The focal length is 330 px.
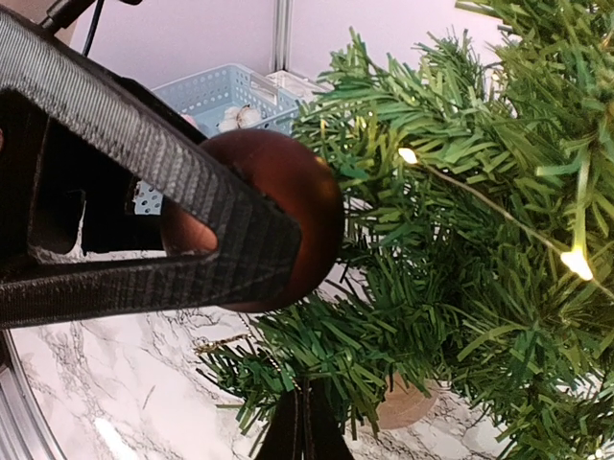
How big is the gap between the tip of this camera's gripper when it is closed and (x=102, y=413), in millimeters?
293

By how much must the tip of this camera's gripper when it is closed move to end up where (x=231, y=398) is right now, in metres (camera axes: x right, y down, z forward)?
(-0.066, 0.114, 0.194)

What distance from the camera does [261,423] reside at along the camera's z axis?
0.274 metres

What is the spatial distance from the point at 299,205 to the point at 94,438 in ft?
1.120

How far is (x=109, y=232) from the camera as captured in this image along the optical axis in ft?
0.373

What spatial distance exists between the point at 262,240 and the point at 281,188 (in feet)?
0.056

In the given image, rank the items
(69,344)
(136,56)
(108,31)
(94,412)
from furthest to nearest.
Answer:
1. (136,56)
2. (108,31)
3. (69,344)
4. (94,412)

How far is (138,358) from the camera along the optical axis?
0.990 feet

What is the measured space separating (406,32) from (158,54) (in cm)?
45.7

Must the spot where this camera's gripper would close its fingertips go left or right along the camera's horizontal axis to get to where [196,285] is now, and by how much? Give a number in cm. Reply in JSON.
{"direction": "left", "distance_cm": 1.9}

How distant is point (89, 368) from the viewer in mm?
286

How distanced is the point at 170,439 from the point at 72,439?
0.365ft

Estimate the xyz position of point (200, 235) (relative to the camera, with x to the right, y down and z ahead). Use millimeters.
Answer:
(-19, 2, 61)

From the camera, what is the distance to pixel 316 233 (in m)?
0.073

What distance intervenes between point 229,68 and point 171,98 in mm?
125

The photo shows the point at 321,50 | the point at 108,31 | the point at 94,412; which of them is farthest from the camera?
the point at 321,50

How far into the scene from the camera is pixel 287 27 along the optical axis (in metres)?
0.680

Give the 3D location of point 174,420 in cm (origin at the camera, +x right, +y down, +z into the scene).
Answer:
(-12.0, 18.6, 26.7)

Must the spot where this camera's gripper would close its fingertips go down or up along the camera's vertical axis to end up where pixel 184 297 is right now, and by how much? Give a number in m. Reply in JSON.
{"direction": "up", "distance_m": 0.039}

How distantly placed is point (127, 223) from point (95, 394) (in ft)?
0.907

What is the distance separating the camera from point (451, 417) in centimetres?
28.1

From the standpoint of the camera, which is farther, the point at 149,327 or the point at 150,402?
the point at 149,327

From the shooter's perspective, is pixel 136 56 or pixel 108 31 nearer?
pixel 108 31

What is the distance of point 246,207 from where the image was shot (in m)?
0.055

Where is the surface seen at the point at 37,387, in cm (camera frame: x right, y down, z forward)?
(-29.2, 17.9, 25.9)

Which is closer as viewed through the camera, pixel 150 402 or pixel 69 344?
pixel 150 402

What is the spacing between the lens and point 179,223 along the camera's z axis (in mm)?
64
